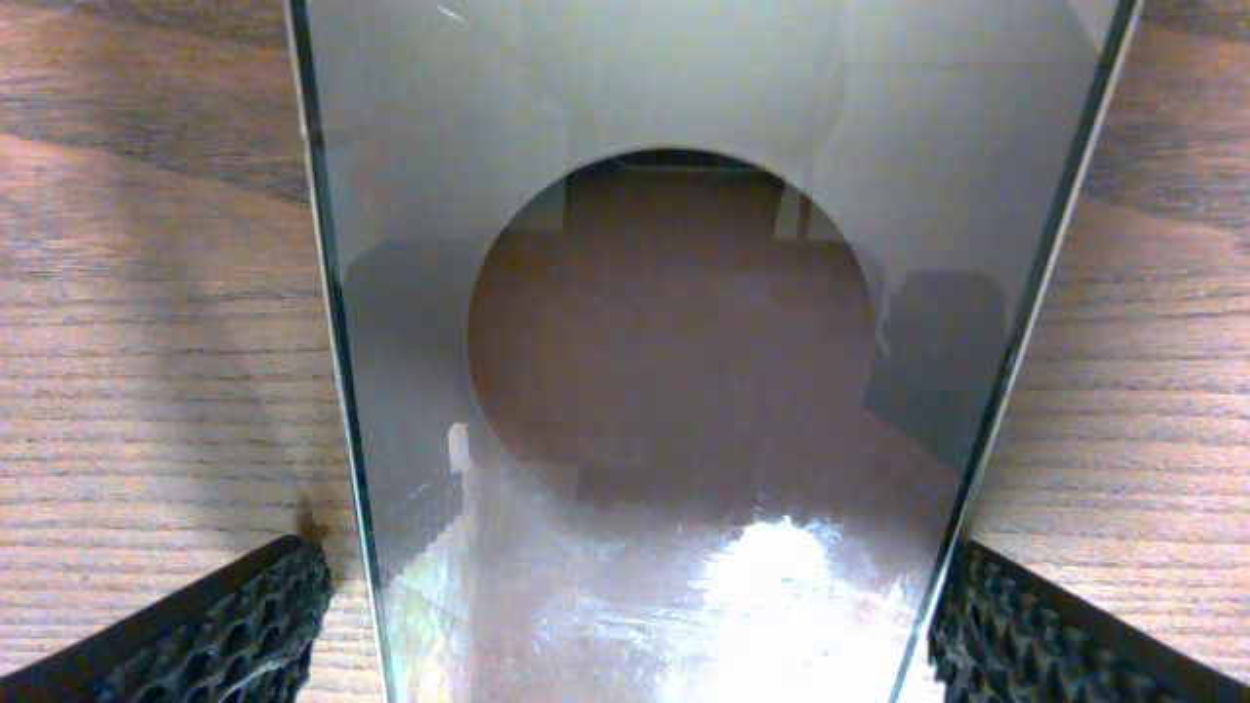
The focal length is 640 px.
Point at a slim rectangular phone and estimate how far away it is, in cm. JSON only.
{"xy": [692, 211], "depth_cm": 6.5}
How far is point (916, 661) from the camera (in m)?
0.092
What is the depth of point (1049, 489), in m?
0.088
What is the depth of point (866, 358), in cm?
7.1
